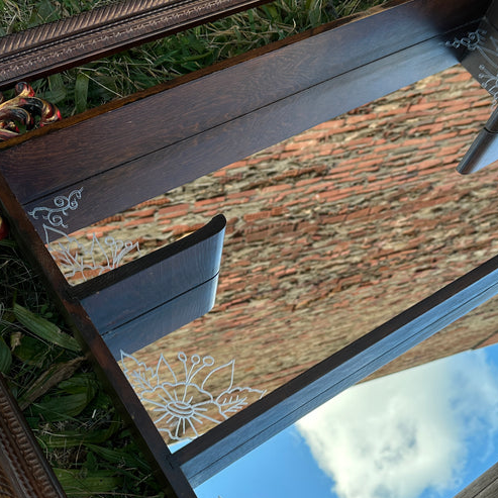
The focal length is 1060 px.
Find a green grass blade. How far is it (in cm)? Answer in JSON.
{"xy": [44, 329], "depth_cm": 115.5}
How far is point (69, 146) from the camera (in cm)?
121.8
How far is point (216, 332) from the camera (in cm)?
123.1
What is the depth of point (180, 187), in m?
1.314
